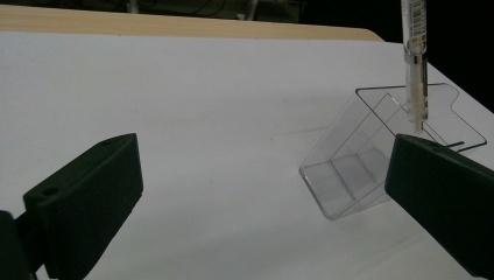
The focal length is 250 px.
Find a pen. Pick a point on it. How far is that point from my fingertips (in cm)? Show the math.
Where the fingertips would meet: pixel (270, 154), depth ≈ 11.2 cm
Pen: pixel (414, 22), depth ≈ 14.5 cm
Forward = object depth − fingertip depth = 14.5 − 11.2 = 3.3 cm
Right of the fingertips ≈ 8.7 cm
Down from the fingertips ≈ -7.4 cm
Distance = √(forward² + right² + down²) = √(3.3² + 8.7² + (-7.4)²) = 11.9 cm
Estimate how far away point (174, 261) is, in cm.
17.3
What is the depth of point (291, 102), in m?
0.324
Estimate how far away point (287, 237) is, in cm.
20.6
